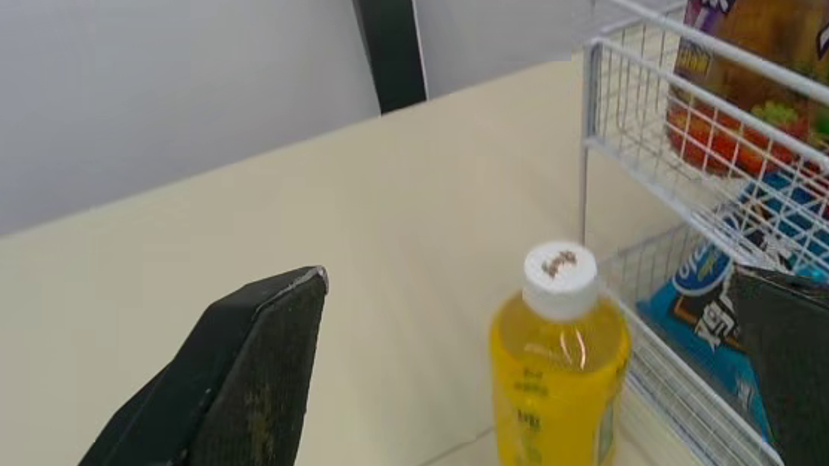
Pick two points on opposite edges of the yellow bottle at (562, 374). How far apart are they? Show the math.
Real size ≈ 5.6 cm
Opposite edges: (492, 363), (621, 384)
Size in pixels = √((621 − 492)² + (384 − 363)²) = 131 px
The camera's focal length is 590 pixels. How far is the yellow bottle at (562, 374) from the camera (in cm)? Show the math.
Depth = focal length × real size ÷ size in pixels = 590 × 5.6 ÷ 131 = 25.2 cm
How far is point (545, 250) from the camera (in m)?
0.238
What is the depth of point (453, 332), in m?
0.405
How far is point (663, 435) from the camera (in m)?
0.333
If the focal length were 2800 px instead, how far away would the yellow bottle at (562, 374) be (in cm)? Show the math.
Depth = focal length × real size ÷ size in pixels = 2800 × 5.6 ÷ 131 = 119.7 cm
